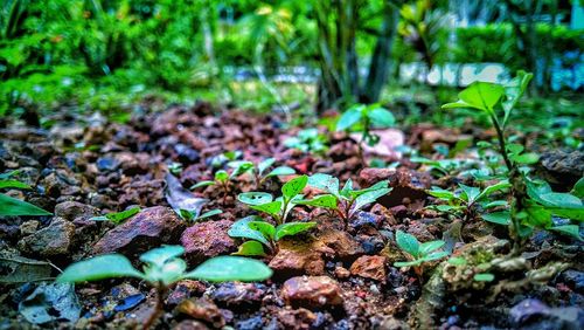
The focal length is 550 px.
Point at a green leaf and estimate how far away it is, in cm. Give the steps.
Pixel: (230, 269)
Opposite edges: (183, 275), (270, 269)
Size in pixels = sqrt((270 - 183)^2 + (275 - 269)^2) = 87 px
Physical size: about 3.1 cm
Depth = focal length * physical size / size in pixels = 550 * 3.1 / 87 = 19.6 cm
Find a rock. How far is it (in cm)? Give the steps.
Pixel: (143, 232)
Opposite edges: (92, 251), (180, 219)
Size in pixels = sqrt((180 - 92)^2 + (251 - 219)^2) = 94 px
Physical size: about 4.3 cm
Depth = focal length * physical size / size in pixels = 550 * 4.3 / 94 = 25.2 cm
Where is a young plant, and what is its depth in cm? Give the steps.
Pixel: (343, 196)
Opposite edges: (296, 201), (388, 192)
Size in pixels = sqrt((388 - 296)^2 + (201 - 192)^2) = 92 px
Physical size: about 4.4 cm
Depth = focal length * physical size / size in pixels = 550 * 4.4 / 92 = 26.3 cm
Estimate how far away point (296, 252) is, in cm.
23.7
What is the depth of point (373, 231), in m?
0.259
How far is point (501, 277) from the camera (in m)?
0.208
